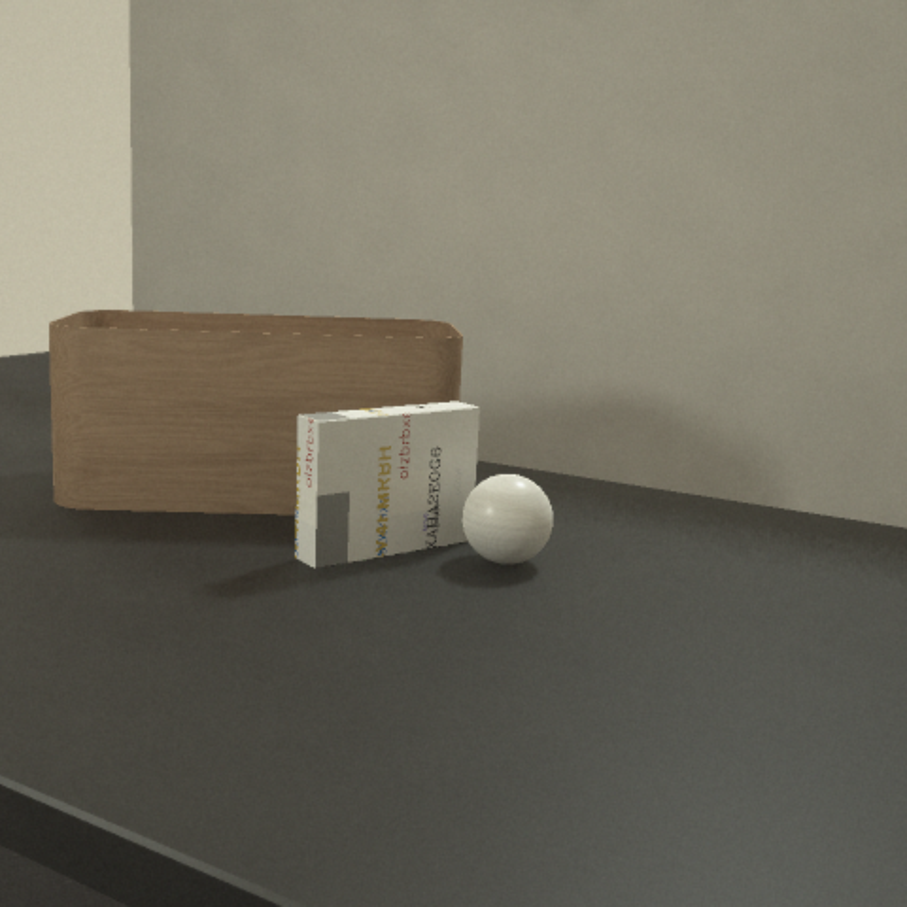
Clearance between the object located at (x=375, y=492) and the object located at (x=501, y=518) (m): 0.017
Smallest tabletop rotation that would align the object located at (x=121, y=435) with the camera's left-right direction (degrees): 6
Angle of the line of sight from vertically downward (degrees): 78
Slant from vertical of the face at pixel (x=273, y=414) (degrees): 0
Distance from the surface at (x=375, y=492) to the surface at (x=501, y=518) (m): 0.081
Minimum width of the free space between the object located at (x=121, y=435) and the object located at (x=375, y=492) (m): 0.038
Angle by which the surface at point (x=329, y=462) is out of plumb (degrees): 0
